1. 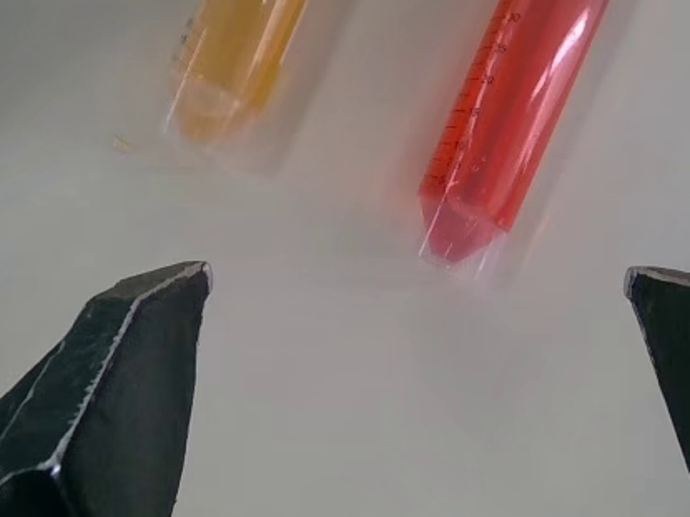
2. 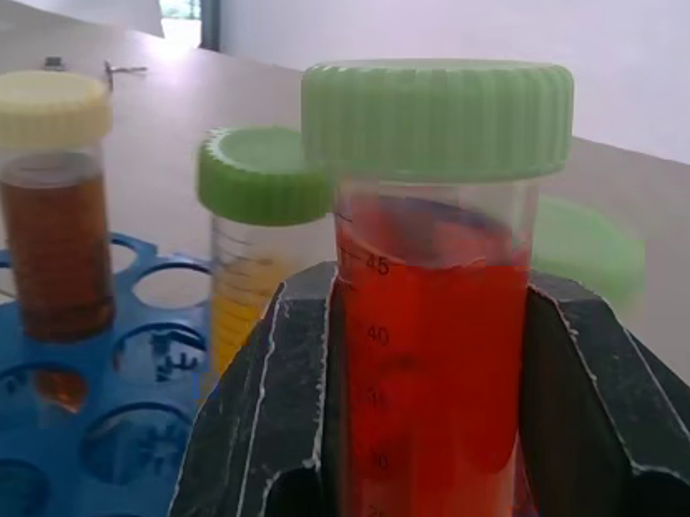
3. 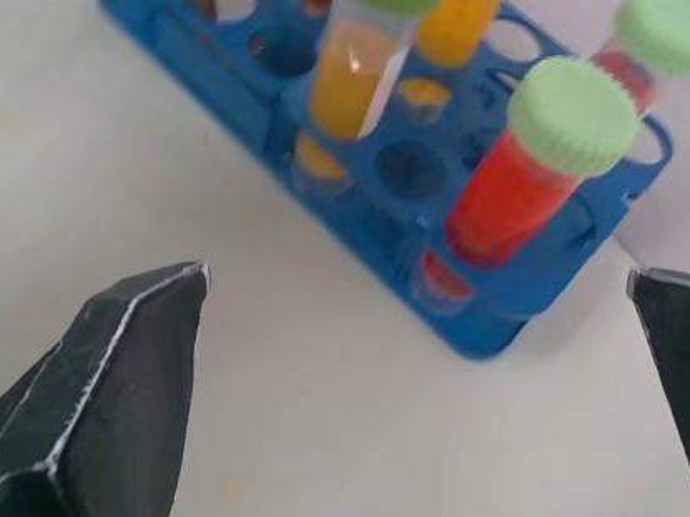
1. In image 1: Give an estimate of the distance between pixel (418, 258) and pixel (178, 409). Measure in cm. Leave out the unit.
12.4
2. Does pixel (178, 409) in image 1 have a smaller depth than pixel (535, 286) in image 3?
yes
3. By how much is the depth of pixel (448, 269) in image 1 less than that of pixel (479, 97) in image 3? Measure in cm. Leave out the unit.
6.4
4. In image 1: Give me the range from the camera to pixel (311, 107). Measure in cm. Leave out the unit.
20.5
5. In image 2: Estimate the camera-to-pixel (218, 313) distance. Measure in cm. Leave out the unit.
16.4
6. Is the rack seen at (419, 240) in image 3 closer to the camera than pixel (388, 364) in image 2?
no
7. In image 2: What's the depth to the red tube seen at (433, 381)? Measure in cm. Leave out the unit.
8.1
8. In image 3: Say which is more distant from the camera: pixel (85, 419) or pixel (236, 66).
pixel (236, 66)
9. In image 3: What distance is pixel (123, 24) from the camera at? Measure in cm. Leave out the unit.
30.3
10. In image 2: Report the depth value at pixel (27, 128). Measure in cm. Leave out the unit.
17.0
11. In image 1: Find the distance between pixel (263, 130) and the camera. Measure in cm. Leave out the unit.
20.6
